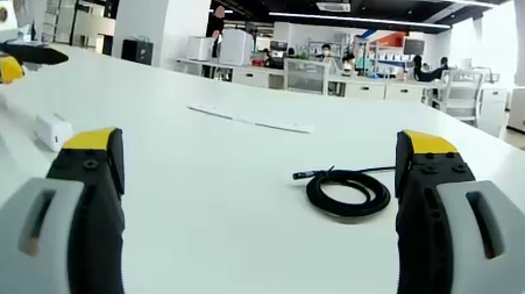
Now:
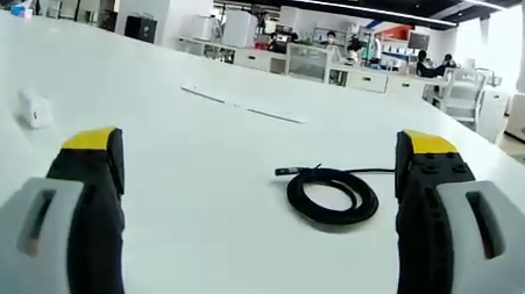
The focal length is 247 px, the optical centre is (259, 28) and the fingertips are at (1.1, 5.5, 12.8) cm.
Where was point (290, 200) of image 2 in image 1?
[310, 198]
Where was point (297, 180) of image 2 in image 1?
[315, 182]
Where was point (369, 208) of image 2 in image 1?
[382, 201]
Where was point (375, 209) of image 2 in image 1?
[387, 201]
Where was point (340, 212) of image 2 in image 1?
[356, 205]
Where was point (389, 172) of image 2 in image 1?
[394, 170]
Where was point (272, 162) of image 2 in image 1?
[286, 168]
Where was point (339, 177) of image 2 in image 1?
[352, 176]
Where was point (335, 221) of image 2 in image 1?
[352, 213]
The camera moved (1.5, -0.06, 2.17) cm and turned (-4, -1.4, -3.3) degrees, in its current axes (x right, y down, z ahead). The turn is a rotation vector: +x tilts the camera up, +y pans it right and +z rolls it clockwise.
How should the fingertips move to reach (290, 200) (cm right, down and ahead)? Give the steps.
Match in image 1: (310, 198)
Lens distortion: too large to triangulate
Depth by eye: about 18.4 cm
Right of the camera: about 2.8 cm
Down from the camera: about 15.7 cm
Offset = (right, down, depth) - fingertips = (2.8, 15.7, 18.4) - (1.1, 5.5, 12.8) = (1.7, 10.2, 5.6) cm
Between the fingers? no
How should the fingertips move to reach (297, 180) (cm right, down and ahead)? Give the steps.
Match in image 1: (315, 182)
Lens distortion: too large to triangulate
Depth by eye: about 21.3 cm
Right of the camera: about 3.8 cm
Down from the camera: about 15.4 cm
Offset = (right, down, depth) - fingertips = (3.8, 15.4, 21.3) - (1.1, 5.5, 12.8) = (2.7, 9.9, 8.5) cm
Between the fingers? no
